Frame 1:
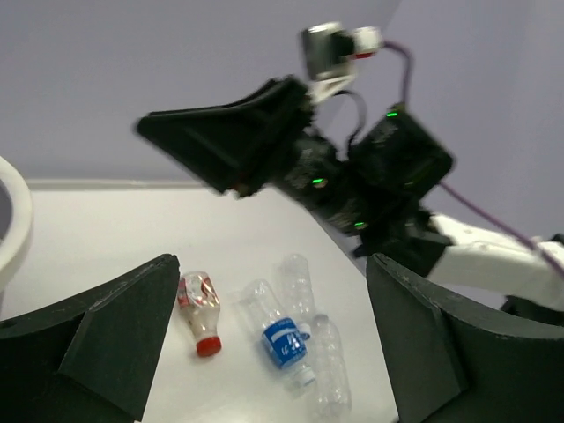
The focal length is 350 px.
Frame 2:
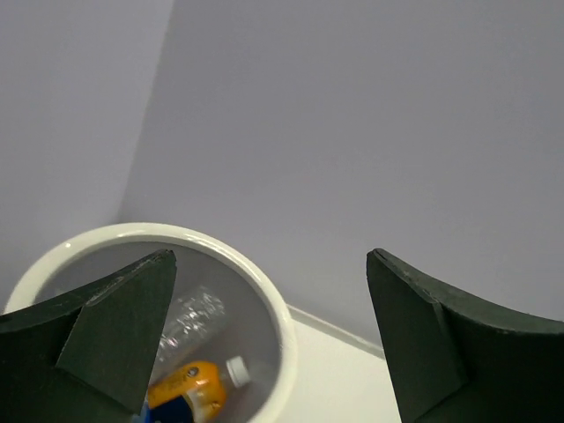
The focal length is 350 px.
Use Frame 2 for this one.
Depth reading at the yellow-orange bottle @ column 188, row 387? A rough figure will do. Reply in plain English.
The camera sees the yellow-orange bottle @ column 188, row 387 at a depth of 36 cm.
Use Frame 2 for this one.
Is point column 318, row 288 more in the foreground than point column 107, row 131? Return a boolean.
False
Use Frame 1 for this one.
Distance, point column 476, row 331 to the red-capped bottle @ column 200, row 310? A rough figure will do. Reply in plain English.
The Euclidean distance from point column 476, row 331 to the red-capped bottle @ column 200, row 310 measures 58 cm.
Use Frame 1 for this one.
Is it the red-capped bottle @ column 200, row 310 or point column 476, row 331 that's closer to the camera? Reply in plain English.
For the red-capped bottle @ column 200, row 310 versus point column 476, row 331, closer to the camera is point column 476, row 331.
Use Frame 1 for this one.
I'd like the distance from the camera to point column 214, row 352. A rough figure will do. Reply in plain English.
Point column 214, row 352 has a depth from the camera of 57 cm.
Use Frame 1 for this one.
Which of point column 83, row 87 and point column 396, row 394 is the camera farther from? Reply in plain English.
Ranking point column 83, row 87 and point column 396, row 394 by depth, the farther comes out as point column 83, row 87.
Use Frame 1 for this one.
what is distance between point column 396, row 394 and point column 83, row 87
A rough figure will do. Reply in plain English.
The Euclidean distance from point column 396, row 394 to point column 83, row 87 measures 74 cm.
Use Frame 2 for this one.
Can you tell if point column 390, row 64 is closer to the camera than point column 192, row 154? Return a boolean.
True
